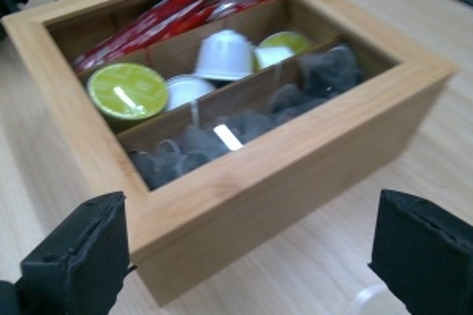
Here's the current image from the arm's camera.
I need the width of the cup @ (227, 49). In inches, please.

1.6

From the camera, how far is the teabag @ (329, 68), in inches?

9.4

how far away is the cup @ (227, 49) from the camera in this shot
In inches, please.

10.1

